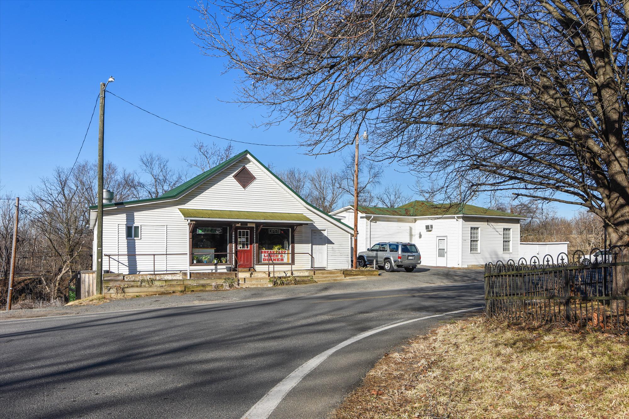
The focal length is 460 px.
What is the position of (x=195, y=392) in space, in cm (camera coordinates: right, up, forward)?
(-139, -214, 542)

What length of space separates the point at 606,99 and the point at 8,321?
14531 millimetres

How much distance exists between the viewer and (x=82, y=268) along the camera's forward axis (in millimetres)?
36062

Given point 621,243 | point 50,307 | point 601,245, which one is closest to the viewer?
point 621,243

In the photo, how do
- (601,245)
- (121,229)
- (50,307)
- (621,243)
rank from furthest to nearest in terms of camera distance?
(601,245)
(121,229)
(50,307)
(621,243)

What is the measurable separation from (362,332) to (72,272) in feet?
86.1

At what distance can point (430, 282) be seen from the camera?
23.8m

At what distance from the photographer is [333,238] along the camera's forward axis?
92.0 ft

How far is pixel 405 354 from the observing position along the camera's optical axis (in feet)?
23.5

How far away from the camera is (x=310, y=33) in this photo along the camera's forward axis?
698 centimetres

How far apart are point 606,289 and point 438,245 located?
28.6 m

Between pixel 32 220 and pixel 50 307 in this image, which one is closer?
pixel 50 307

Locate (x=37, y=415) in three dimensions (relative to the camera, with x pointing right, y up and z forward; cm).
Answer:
(-277, -207, 464)

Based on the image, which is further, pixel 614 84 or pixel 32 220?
pixel 32 220

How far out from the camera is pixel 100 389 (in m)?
5.49

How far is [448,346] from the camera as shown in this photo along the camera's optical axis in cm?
725

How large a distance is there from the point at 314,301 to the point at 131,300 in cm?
747

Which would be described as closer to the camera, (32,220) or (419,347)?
(419,347)

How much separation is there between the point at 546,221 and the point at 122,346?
160 ft

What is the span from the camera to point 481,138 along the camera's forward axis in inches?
348

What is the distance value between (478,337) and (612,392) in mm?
3105

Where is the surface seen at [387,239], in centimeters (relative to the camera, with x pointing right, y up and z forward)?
(567, -235, 3572)

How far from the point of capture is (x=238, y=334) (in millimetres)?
9055
